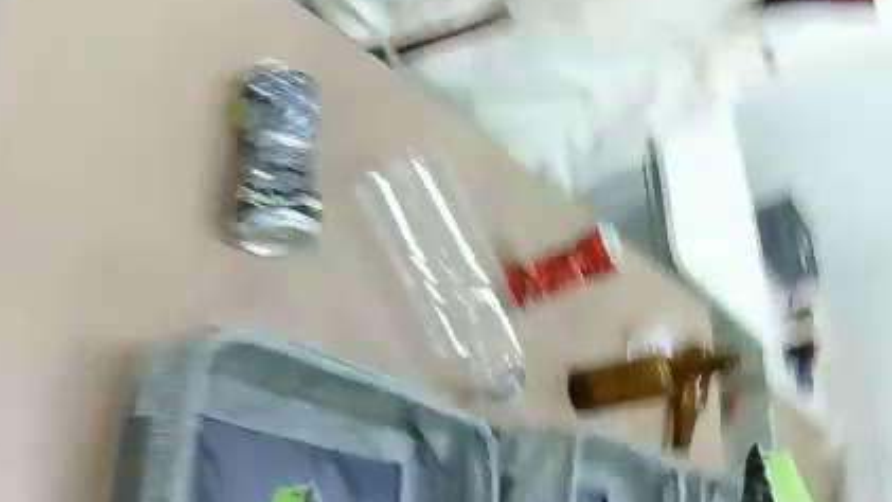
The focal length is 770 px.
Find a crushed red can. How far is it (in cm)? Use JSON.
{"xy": [594, 257], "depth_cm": 72.1}
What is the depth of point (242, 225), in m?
0.515
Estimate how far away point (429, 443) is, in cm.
59.8
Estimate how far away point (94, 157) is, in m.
0.464
